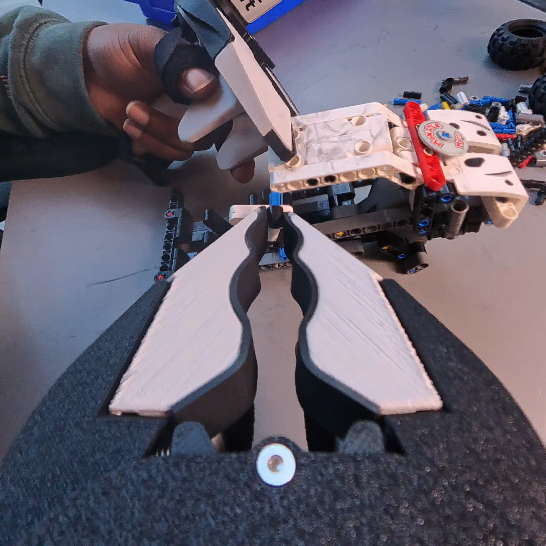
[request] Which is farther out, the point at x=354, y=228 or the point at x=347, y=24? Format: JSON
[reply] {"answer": "point at x=347, y=24"}
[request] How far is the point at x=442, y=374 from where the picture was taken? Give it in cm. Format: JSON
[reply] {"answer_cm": 7}
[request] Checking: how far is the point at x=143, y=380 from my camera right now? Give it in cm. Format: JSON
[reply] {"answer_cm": 7}
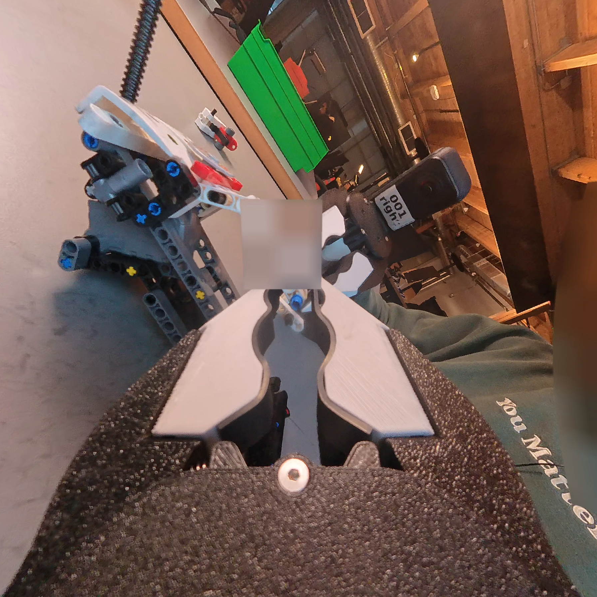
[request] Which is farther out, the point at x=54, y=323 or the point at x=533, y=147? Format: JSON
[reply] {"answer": "point at x=533, y=147"}
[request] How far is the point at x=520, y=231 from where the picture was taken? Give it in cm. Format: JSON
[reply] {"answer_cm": 401}
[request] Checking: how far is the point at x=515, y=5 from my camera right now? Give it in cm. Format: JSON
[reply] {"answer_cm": 272}
